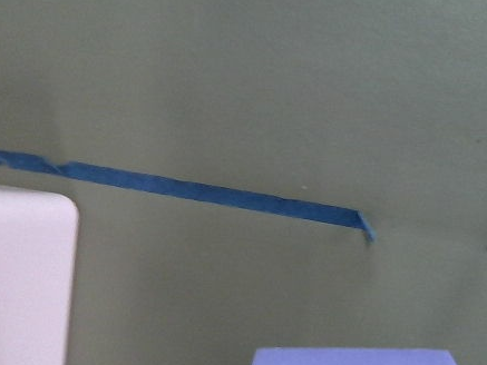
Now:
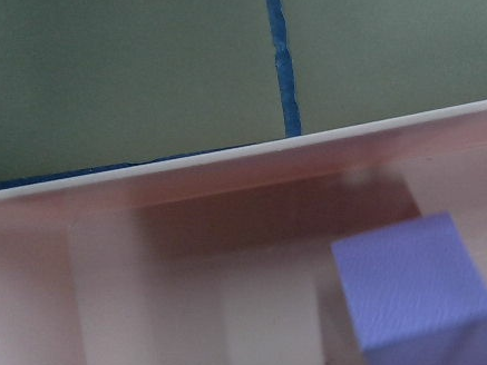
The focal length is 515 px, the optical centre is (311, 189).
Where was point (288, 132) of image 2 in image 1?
out of view
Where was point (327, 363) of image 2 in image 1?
out of view
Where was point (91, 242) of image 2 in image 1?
out of view
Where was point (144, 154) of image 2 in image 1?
out of view
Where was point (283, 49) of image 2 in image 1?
out of view
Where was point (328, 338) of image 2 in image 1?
out of view
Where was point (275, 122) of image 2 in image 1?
out of view
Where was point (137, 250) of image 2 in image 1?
out of view
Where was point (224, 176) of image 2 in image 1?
out of view
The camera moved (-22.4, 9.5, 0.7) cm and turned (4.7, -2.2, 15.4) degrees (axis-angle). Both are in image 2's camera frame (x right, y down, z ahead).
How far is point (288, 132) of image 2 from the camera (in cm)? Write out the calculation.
In image 1: out of view, so can't triangulate
Depth by eye ≈ 31.7 cm
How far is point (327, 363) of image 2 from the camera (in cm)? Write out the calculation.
In image 1: out of view, so can't triangulate
Depth by eye ≈ 31.0 cm
